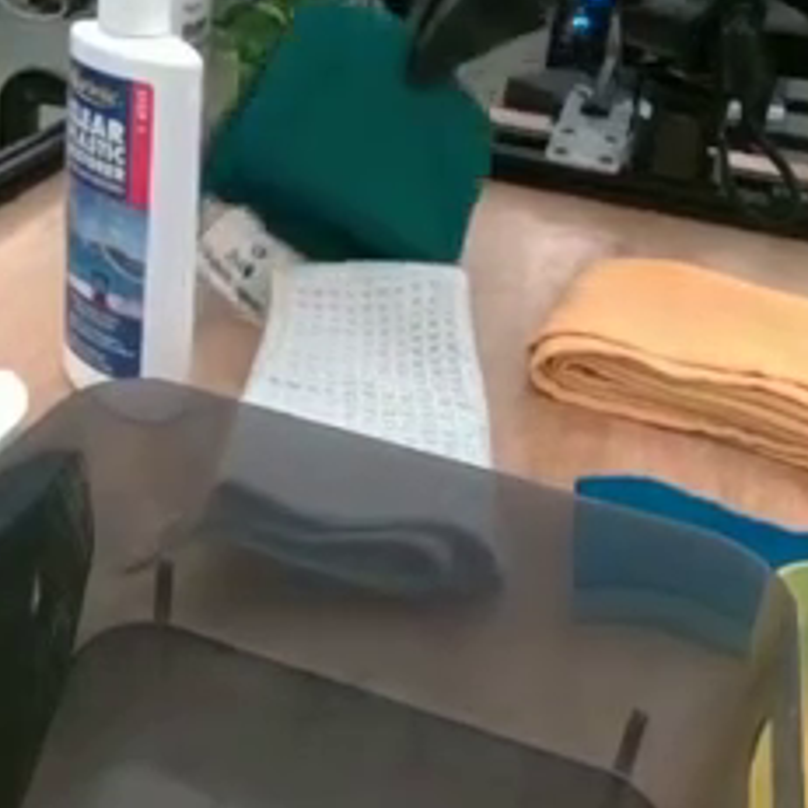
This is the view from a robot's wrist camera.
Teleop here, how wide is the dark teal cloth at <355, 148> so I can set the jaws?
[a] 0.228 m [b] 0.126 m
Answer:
b
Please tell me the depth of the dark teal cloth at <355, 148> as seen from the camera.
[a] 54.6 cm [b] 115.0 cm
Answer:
a
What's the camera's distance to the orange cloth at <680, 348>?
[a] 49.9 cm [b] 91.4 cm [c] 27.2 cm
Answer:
a
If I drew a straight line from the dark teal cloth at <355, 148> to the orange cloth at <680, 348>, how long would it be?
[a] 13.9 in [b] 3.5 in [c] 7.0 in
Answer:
c
